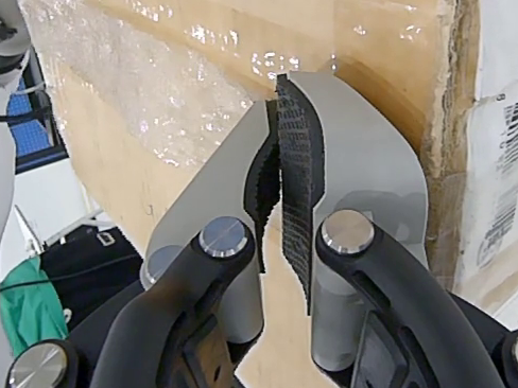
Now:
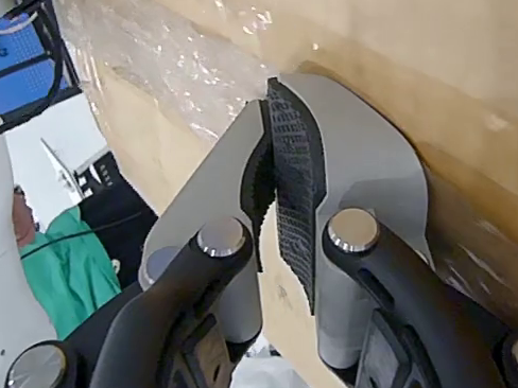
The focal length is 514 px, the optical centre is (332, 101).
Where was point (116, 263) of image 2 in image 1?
[67, 312]
